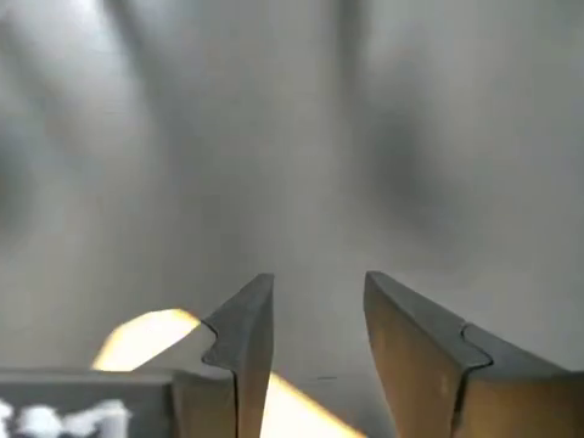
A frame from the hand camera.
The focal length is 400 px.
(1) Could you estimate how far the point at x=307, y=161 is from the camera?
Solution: ~23.7 cm
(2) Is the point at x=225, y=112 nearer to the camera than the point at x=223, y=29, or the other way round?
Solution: the point at x=225, y=112
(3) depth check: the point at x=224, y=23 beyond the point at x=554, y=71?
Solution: yes
